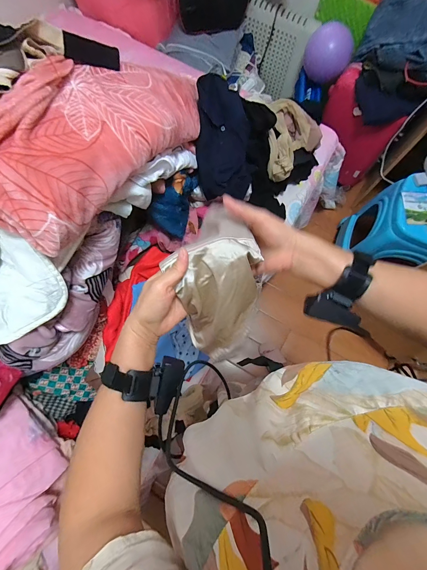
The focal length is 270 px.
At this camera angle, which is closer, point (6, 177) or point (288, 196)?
point (6, 177)

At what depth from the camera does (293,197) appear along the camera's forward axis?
3.342 ft

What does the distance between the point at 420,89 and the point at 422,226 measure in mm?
523

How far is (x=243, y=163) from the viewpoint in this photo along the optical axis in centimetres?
82.4

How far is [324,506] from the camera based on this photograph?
18.3 cm

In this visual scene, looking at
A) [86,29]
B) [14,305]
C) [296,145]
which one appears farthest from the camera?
[86,29]

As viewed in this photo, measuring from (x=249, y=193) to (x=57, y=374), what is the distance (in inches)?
31.02

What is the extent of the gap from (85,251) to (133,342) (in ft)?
1.011

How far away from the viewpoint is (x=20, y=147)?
1.182ft

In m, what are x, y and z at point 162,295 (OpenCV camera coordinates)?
(-0.059, 0.012, 0.306)

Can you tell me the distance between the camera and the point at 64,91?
0.438 meters

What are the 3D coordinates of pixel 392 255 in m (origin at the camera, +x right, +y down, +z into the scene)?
(0.731, -0.121, 1.087)

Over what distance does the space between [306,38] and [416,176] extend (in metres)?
0.869

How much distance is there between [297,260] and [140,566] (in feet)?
1.127

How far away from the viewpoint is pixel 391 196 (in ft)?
3.587

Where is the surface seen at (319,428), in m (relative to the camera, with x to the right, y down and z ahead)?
(0.097, 0.132, 0.245)

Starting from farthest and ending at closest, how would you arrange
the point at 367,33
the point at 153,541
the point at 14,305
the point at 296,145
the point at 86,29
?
the point at 86,29
the point at 367,33
the point at 296,145
the point at 14,305
the point at 153,541

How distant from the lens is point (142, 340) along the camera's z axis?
0.325 meters

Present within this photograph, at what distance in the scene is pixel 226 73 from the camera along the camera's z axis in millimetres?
1330

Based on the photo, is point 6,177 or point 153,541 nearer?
point 153,541

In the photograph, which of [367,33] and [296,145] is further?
[367,33]

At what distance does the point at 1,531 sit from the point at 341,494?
662mm

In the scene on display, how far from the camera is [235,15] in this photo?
1309 millimetres
